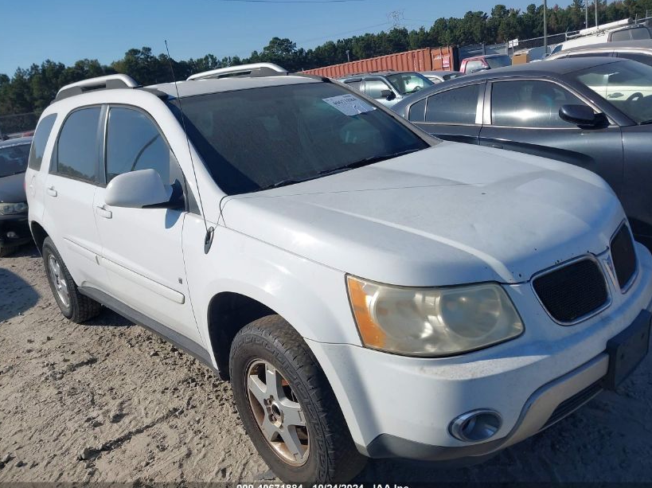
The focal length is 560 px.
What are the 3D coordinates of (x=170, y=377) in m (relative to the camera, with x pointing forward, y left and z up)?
(3.63, 1.00, -0.86)

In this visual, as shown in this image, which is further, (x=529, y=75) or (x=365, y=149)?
(x=529, y=75)

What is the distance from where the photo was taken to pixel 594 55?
22.8ft

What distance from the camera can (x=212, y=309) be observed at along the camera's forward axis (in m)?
2.59

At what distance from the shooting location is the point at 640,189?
13.6 feet

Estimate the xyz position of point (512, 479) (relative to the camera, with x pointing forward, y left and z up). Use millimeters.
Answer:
(2392, -791, -1001)

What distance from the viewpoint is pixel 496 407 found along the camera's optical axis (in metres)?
1.83

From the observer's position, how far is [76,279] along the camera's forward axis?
4181 millimetres

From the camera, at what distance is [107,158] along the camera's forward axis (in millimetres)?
3473

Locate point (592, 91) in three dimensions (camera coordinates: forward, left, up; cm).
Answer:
(459, -217, 125)

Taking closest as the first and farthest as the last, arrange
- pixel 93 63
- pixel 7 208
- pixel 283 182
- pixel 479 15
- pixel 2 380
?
pixel 283 182 < pixel 2 380 < pixel 7 208 < pixel 93 63 < pixel 479 15

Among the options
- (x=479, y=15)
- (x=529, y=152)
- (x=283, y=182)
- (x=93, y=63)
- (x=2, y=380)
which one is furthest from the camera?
(x=479, y=15)

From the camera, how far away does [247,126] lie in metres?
3.01

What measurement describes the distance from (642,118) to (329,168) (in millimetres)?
2915

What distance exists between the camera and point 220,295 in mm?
2519

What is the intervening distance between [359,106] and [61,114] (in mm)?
2284

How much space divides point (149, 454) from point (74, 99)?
102 inches

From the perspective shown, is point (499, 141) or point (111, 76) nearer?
point (111, 76)

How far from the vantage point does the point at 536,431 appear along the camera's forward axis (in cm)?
199

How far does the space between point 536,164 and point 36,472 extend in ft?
9.81

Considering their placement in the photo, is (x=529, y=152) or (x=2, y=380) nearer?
(x=2, y=380)

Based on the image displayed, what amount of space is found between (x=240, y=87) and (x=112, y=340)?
2.24 metres

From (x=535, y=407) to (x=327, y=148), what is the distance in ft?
5.83
